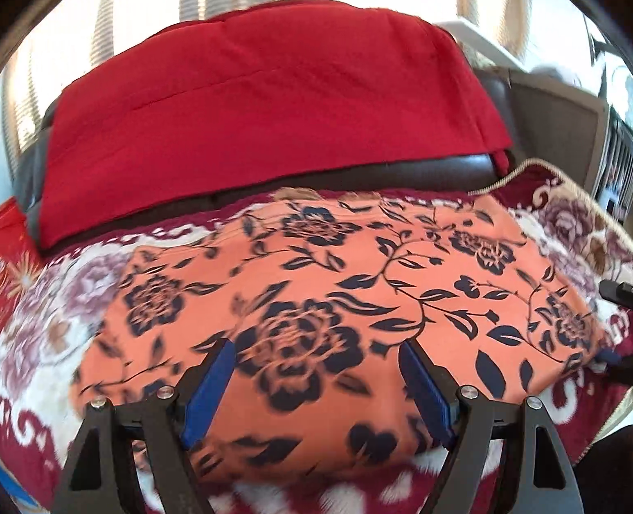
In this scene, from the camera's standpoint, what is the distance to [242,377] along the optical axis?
11.5 centimetres

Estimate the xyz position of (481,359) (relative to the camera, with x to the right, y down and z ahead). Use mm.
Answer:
(94, 56, 111)

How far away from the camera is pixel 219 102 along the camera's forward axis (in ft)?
1.293

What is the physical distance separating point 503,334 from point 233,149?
1.523 feet

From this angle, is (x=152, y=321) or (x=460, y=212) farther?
(x=460, y=212)

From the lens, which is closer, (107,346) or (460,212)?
(107,346)

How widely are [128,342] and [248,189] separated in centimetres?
33.8

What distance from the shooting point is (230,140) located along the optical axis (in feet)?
1.334

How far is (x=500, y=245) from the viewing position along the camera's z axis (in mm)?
205

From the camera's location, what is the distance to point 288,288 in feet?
0.554

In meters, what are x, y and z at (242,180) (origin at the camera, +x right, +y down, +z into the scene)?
(-0.130, -0.138, 0.420)

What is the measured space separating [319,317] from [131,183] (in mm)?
475

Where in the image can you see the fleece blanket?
(50,304)

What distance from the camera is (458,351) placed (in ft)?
0.385

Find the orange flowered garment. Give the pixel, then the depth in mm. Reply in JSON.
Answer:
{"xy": [341, 288], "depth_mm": 165}

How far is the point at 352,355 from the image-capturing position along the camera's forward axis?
121mm

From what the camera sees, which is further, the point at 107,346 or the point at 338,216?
the point at 338,216

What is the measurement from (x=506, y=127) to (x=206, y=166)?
0.711m

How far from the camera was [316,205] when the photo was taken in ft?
0.857
